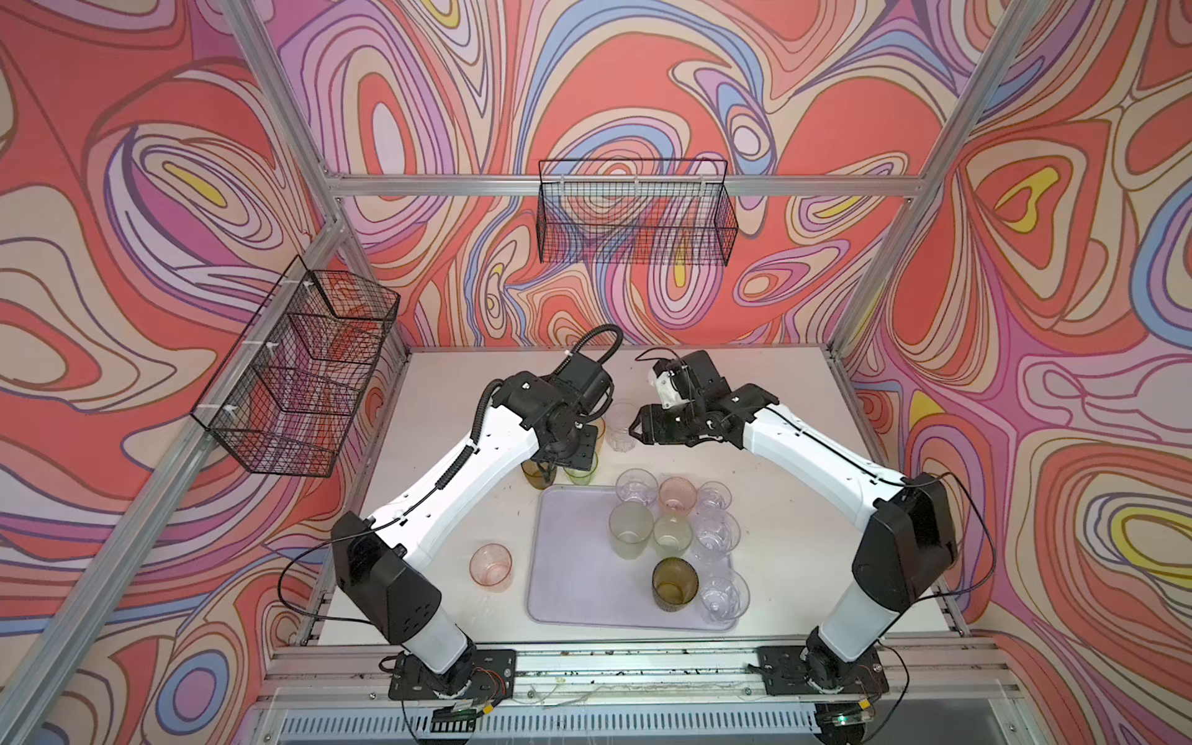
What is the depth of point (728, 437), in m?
0.628
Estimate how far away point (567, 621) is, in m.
0.806
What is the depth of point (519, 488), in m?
0.963
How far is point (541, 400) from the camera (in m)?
0.512
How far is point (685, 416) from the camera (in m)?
0.711
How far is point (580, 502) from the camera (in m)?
0.942
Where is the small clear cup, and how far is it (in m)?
(713, 495), 0.898 m
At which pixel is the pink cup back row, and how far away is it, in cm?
(677, 495), 92.3 cm
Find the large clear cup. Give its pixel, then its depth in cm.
(725, 593), 82.0 cm
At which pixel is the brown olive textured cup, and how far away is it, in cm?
(675, 582), 83.3 cm
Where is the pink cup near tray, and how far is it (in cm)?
(490, 565), 86.2 cm
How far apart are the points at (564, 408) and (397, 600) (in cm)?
24.8
